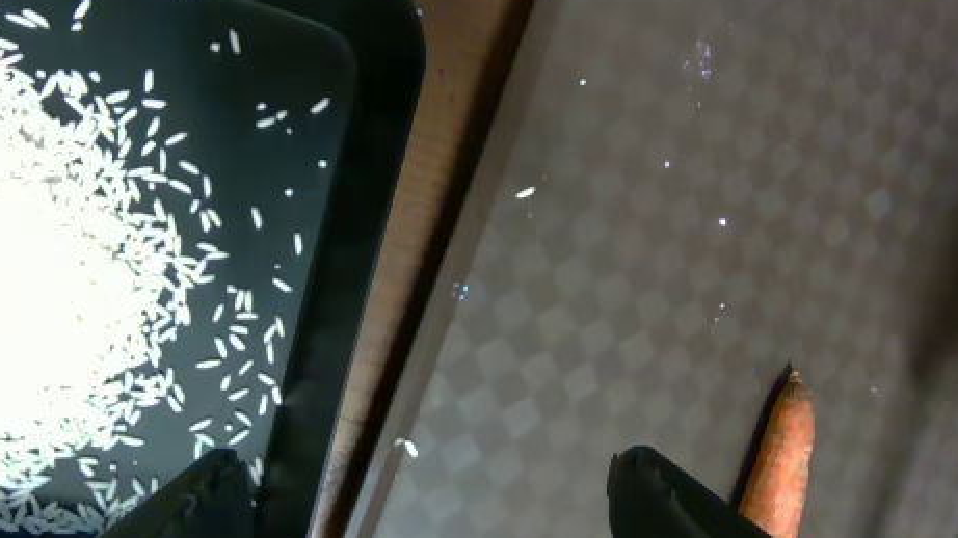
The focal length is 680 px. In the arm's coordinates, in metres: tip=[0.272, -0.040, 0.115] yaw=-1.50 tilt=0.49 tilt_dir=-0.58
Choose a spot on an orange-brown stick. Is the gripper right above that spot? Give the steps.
Orange-brown stick: pixel (778, 482)
Spot straight below the gripper: (302, 325)
Gap right in the image ≈ 0.176 m
Gap up in the image ≈ -0.067 m
Image right, in the arm's axes = (cos(yaw), sin(yaw)) = (cos(-1.50), sin(-1.50)) = (0.071, -0.997)
Image up, in the arm's axes = (-sin(yaw), cos(yaw)) = (0.997, 0.071)
Move = gap right · image right + gap up · image up = 0.176 · (0.071, -0.997) + (-0.067) · (0.997, 0.071) = (-0.054, -0.180) m
Goal = tip + move = (0.272, -0.040) + (-0.054, -0.180) = (0.218, -0.220) m
Length of the move = √((-0.054)² + (-0.180)²) = 0.188 m
Lined up (within 0.02 m)? 0.188 ≥ 0.02, so no
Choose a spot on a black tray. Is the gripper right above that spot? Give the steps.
Black tray: pixel (325, 11)
Spot straight below the gripper: (302, 325)
Gap right in the image ≈ 0.007 m
Gap up in the image ≈ 0.094 m
Image right, in the arm's axes = (cos(yaw), sin(yaw)) = (cos(-1.50), sin(-1.50)) = (0.071, -0.997)
Image up, in the arm's axes = (-sin(yaw), cos(yaw)) = (0.997, 0.071)
Move = gap right · image right + gap up · image up = 0.007 · (0.071, -0.997) + 0.094 · (0.997, 0.071) = (0.094, 0.000) m
Goal = tip + move = (0.272, -0.040) + (0.094, 0.000) = (0.366, -0.040) m
Length of the move = √(0.094² + 0.000²) = 0.094 m
Lined up (within 0.02 m)? 0.094 ≥ 0.02, so no
